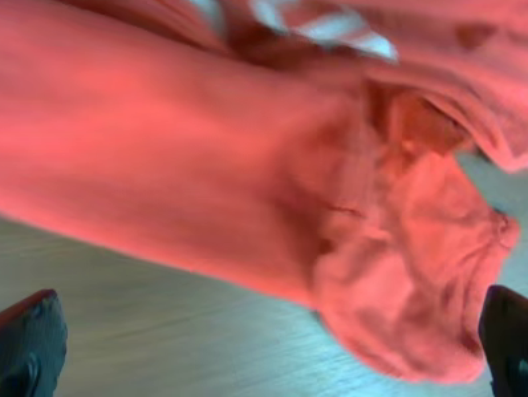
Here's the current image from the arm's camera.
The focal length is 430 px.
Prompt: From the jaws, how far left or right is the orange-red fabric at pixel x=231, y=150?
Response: left 0.8 inches

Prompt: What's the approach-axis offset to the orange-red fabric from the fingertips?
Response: 4.1 inches

